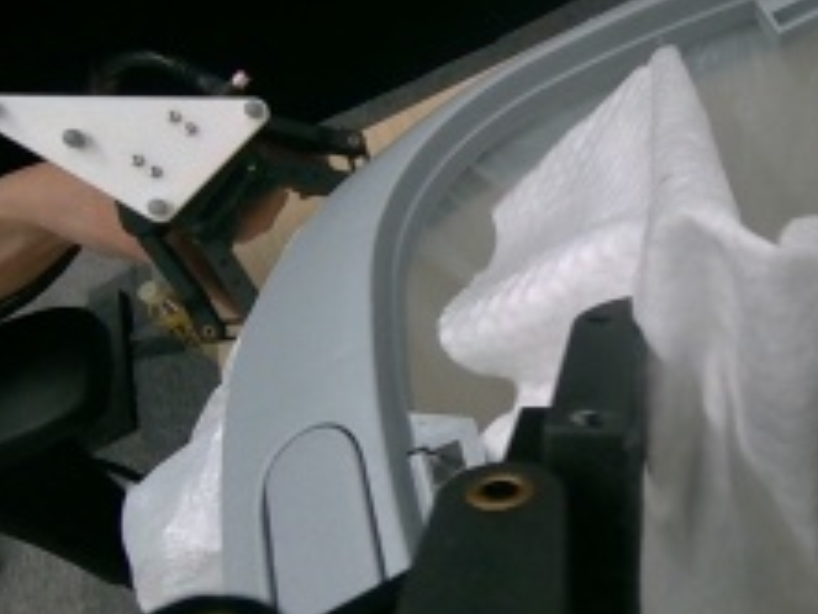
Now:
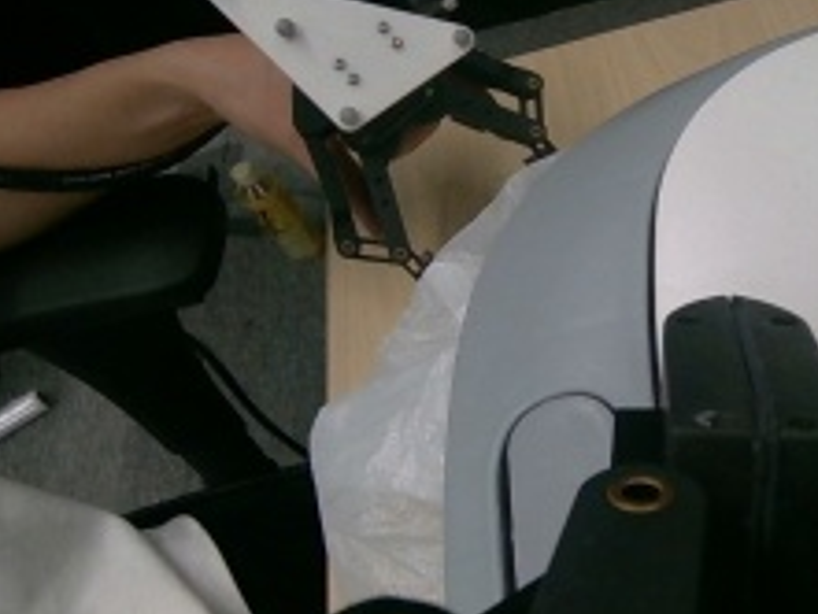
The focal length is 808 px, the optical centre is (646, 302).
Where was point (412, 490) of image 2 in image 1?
[205, 545]
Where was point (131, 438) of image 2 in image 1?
[89, 582]
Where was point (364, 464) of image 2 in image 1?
[163, 532]
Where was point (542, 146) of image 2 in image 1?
hidden
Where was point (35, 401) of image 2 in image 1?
out of view
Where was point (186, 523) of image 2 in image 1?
out of view
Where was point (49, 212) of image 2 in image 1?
out of view
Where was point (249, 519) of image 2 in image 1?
out of view
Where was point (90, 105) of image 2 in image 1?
out of view
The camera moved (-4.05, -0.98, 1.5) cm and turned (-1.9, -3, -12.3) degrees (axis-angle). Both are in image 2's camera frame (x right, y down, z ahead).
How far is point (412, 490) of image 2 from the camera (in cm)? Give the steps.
Same point in image 1: (205, 545)
Lens distortion: small
Without the rotation = (205, 545) rotated by (1.9, 3, 12.3) degrees = (224, 419)
Parallax in x = 224 − 412 = -188 px
Pixels from centre = 224 − 646 = -422 px
Depth = (focal length × move right − pixels from centre × move ahead) / parallax = (808 × (-4.05) − (-422) × 1.5) / (-188) = (-3272.4 − (-633)) / (-188) = -2639.4 / (-188) = 14.0 cm
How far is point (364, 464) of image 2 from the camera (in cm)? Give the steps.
Same point in image 1: (163, 532)
Lens distortion: small
Without the rotation = (163, 532) rotated by (1.9, 3, 12.3) degrees = (188, 398)
Parallax in x = 188 − 364 = -176 px
Pixels from centre = 188 − 646 = -458 px
Depth = (focal length × move right − pixels from centre × move ahead) / parallax = (808 × (-4.05) − (-458) × 1.5) / (-176) = (-3272.4 − (-687)) / (-176) = -2585.4 / (-176) = 14.7 cm
